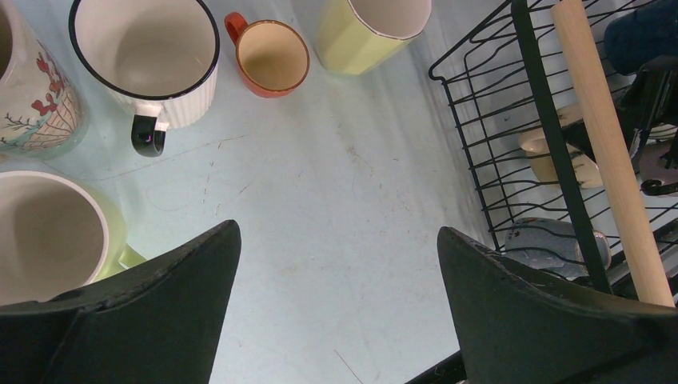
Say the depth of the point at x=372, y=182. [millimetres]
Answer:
387 mm
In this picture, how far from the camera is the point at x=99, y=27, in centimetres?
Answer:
23.6 cm
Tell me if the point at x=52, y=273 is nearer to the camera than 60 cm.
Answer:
Yes
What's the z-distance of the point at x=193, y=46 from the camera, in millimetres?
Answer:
293 mm
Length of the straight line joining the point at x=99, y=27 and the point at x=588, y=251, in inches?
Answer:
16.4 in
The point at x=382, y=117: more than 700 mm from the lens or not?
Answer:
No
